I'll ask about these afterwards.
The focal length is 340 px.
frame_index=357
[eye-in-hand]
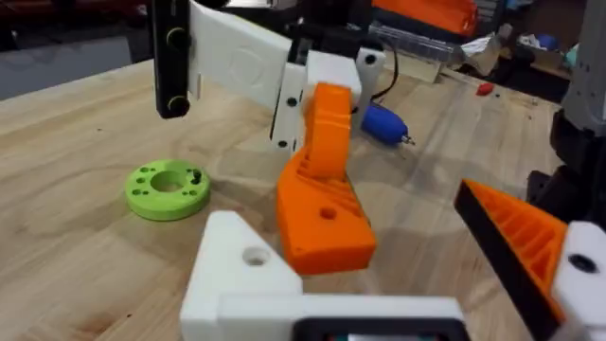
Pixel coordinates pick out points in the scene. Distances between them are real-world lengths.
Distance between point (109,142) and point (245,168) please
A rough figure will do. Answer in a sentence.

The Euclidean distance from point (109,142) to point (245,168) measures 18cm.

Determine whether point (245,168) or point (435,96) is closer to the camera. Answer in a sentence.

Of point (435,96) and point (245,168), the one nearer the lens is point (245,168).

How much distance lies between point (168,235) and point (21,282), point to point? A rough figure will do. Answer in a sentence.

The vector from point (168,235) to point (21,282) has a length of 12cm.

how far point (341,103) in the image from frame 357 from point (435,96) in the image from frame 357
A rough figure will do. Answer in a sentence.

The straight-line distance between point (341,103) in the image from frame 357 and point (435,96) in the image from frame 357 is 63cm.

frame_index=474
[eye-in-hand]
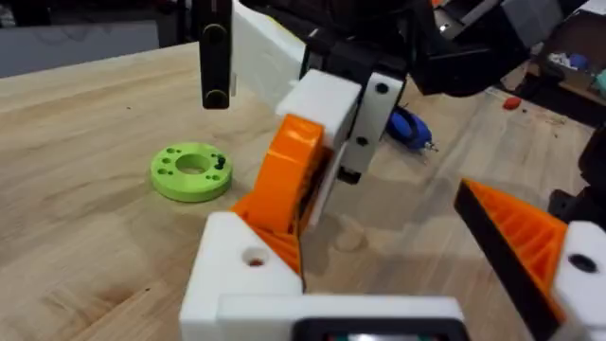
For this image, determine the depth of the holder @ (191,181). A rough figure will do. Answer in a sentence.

The holder @ (191,181) sits 37cm from the camera.

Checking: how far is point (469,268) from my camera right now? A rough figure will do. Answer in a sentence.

The distance from the camera to point (469,268) is 38cm.

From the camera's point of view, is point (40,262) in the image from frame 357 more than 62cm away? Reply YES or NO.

NO.

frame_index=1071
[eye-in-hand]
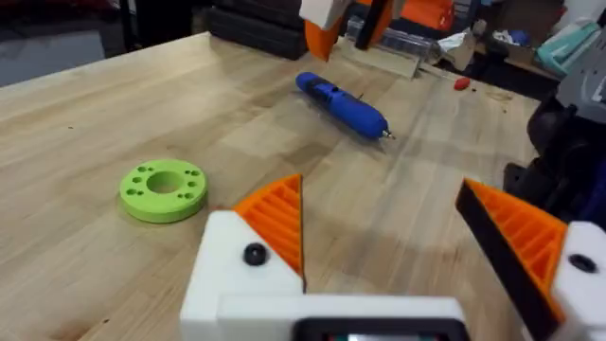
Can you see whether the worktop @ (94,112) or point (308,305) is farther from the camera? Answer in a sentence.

Of the worktop @ (94,112) and point (308,305), the more distant from the viewpoint is the worktop @ (94,112).

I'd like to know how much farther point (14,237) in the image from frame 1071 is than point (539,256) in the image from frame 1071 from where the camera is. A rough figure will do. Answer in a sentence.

The difference in camera distance, point (14,237) in the image from frame 1071 minus point (539,256) in the image from frame 1071, is 17cm.

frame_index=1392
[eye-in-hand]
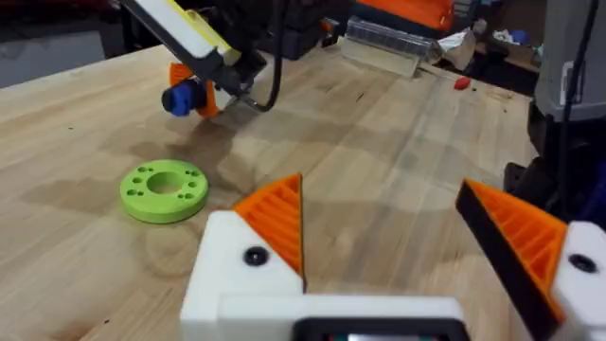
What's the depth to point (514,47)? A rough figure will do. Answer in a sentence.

Along the camera's viewing axis, point (514,47) is 155cm out.

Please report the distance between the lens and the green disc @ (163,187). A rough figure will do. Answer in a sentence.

From the lens, the green disc @ (163,187) is about 39cm away.

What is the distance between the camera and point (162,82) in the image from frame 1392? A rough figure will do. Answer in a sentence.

From where the picture was taken, point (162,82) in the image from frame 1392 is about 60cm away.

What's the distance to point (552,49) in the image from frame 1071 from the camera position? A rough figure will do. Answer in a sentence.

The depth at point (552,49) in the image from frame 1071 is 164cm.

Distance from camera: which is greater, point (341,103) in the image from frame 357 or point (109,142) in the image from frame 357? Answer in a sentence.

Between point (341,103) in the image from frame 357 and point (109,142) in the image from frame 357, the one lying at greater depth is point (109,142) in the image from frame 357.

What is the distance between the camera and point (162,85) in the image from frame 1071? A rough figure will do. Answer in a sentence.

Point (162,85) in the image from frame 1071 is at a depth of 59cm.

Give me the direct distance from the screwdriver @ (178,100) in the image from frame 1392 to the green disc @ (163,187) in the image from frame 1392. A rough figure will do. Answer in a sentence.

The straight-line distance between the screwdriver @ (178,100) in the image from frame 1392 and the green disc @ (163,187) in the image from frame 1392 is 13cm.

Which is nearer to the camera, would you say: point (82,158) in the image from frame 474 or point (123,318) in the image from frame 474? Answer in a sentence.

Comparing point (82,158) in the image from frame 474 with point (123,318) in the image from frame 474, the nearer to the camera is point (123,318) in the image from frame 474.

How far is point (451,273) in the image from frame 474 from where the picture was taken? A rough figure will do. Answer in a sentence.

Point (451,273) in the image from frame 474 lies at roughly 37cm from the camera.

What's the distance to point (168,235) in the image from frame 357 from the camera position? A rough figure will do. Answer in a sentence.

The camera is separated from point (168,235) in the image from frame 357 by 35cm.

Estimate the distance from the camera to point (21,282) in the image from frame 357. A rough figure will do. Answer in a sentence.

The distance between the camera and point (21,282) in the image from frame 357 comes out to 29cm.

